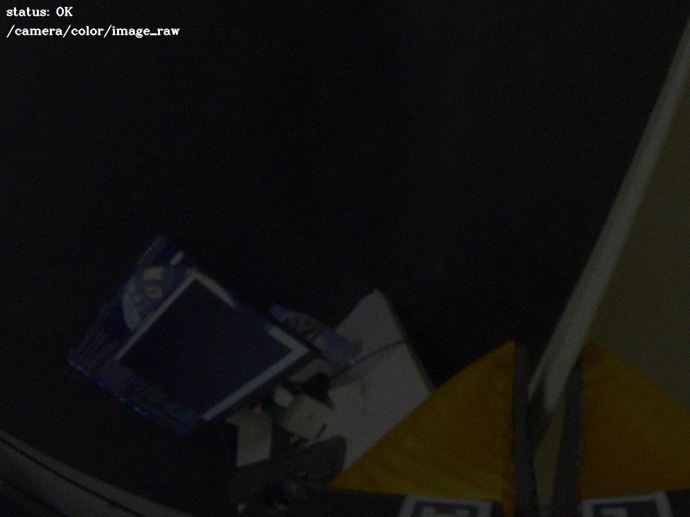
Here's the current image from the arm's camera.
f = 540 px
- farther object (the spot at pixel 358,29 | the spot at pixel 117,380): spot at pixel 117,380
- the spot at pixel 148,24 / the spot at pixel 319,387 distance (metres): 0.77
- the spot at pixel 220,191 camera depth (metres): 0.89
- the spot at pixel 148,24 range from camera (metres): 0.75
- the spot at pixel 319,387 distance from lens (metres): 1.02
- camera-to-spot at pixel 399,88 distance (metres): 0.78
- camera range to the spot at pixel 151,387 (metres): 0.95
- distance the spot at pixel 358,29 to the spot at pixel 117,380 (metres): 0.85
